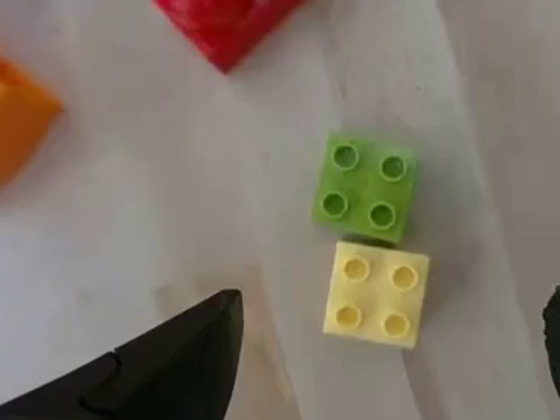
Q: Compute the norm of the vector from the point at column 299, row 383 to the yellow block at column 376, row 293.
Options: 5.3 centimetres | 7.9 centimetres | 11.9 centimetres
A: 5.3 centimetres
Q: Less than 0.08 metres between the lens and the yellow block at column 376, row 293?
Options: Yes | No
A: No
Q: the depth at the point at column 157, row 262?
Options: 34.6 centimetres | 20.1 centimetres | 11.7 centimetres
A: 20.1 centimetres
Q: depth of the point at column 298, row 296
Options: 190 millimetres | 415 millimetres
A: 190 millimetres
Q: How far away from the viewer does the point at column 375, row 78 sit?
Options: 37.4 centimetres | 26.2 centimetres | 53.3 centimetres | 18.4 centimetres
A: 18.4 centimetres
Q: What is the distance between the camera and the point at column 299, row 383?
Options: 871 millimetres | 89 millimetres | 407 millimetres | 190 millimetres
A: 190 millimetres
